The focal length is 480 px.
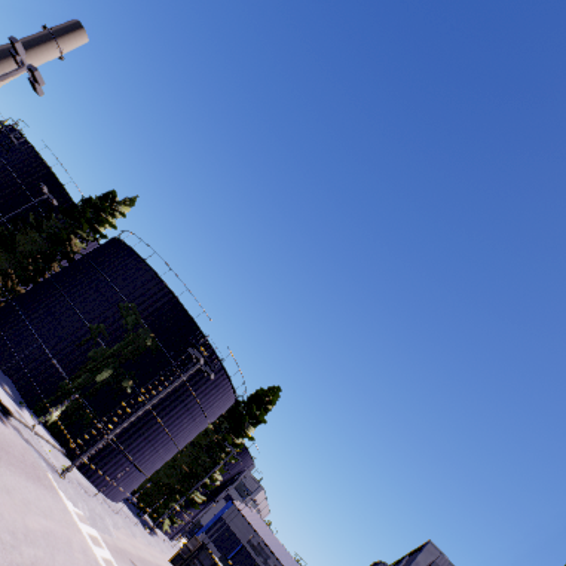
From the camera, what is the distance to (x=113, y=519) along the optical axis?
105ft

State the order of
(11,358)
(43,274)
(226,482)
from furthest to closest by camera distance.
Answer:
(226,482) > (43,274) > (11,358)

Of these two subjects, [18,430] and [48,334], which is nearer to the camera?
[18,430]

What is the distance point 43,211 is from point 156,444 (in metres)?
24.8

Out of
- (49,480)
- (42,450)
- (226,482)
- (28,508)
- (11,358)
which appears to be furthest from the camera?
(226,482)

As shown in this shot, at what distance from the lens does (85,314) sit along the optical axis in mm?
33817

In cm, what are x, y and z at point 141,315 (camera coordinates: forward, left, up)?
(3440, 1041, -236)

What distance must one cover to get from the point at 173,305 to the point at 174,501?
21.2 metres

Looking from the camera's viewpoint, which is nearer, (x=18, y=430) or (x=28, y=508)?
(x=28, y=508)

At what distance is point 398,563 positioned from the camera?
43.5m

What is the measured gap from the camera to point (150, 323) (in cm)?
3444

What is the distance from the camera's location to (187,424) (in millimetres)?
37342

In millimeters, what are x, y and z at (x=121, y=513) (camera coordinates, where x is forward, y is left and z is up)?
(36009, 12384, -17407)

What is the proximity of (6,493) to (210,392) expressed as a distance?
67.2ft

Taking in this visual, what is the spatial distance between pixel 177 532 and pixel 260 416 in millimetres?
16899

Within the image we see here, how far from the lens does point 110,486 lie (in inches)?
1357

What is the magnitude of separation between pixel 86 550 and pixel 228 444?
24980 millimetres

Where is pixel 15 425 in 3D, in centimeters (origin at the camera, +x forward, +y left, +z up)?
(2505, 1434, -759)

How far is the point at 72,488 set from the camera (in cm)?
2700

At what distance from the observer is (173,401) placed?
35291mm

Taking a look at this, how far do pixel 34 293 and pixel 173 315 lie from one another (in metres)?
11.2

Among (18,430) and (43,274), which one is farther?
(43,274)

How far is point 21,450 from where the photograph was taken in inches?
912
